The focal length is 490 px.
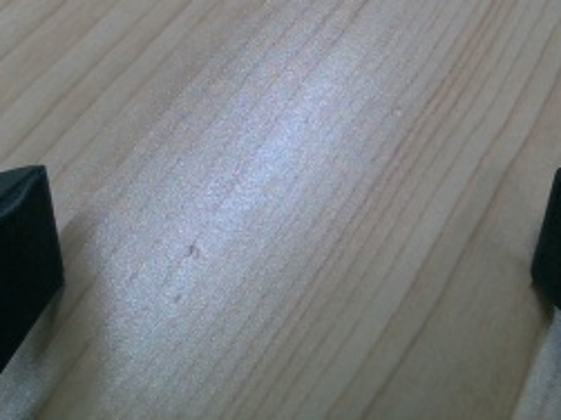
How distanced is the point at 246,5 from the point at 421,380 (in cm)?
9.5

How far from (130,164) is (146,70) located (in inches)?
0.96

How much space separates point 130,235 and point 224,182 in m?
0.022

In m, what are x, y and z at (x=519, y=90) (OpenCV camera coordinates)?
(0.056, -0.028, 0.115)

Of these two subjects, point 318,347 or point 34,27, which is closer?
point 318,347

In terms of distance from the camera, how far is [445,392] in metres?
0.091

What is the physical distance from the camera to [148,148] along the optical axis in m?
0.105

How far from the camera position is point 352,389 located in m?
0.090

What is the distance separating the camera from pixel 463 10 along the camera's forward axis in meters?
0.122

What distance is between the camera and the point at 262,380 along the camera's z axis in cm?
9.0

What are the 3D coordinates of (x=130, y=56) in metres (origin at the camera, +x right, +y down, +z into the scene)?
(-0.036, -0.037, 0.113)

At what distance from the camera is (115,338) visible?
91mm

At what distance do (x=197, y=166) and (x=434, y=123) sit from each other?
54 millimetres

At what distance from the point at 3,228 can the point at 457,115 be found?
94 millimetres

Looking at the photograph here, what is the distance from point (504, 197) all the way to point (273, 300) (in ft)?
0.177

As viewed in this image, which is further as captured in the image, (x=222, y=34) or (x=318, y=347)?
(x=222, y=34)

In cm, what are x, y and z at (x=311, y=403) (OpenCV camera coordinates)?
(0.6, 3.5, 8.9)

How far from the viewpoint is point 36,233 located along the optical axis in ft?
0.248

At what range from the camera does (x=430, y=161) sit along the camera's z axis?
0.351ft

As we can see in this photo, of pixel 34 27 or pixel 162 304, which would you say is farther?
pixel 34 27

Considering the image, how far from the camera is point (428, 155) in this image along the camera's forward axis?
0.353ft
